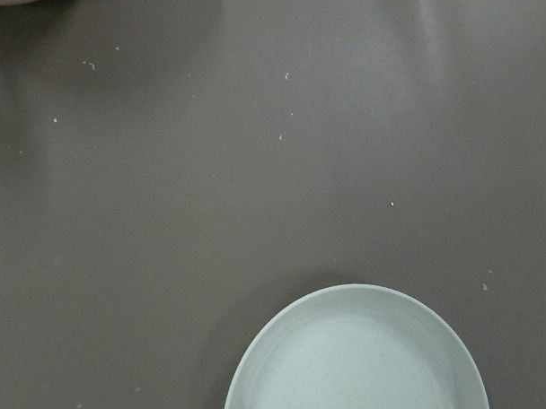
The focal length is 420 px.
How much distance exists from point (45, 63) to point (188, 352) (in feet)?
0.83

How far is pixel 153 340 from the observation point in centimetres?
29.8

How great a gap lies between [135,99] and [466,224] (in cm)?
30.4

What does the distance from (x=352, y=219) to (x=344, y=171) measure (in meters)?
0.04

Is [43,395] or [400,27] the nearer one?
[43,395]

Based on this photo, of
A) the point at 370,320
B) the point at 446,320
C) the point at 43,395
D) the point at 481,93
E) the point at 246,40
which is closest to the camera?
the point at 43,395

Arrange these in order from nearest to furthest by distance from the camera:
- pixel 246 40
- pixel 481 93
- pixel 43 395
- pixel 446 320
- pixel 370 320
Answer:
pixel 43 395
pixel 370 320
pixel 446 320
pixel 246 40
pixel 481 93

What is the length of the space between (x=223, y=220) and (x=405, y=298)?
0.15 m

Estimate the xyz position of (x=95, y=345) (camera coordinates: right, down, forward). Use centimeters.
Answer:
(-12.4, 9.9, 29.0)

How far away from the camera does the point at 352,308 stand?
0.32 metres

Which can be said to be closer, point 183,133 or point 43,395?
point 43,395

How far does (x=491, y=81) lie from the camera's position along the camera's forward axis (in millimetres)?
418

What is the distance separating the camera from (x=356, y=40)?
398 mm

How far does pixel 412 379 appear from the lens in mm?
320

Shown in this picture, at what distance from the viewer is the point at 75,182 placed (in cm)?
31.5

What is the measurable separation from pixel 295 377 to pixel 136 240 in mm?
156

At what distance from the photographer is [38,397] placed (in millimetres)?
275

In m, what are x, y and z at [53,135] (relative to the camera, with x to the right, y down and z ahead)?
(-0.168, -0.053, 0.320)

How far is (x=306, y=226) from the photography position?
0.34 meters

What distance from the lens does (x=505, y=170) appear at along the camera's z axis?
395 millimetres

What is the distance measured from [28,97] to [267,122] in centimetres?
18.8

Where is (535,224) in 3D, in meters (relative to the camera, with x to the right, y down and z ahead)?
(0.243, 0.019, 0.387)
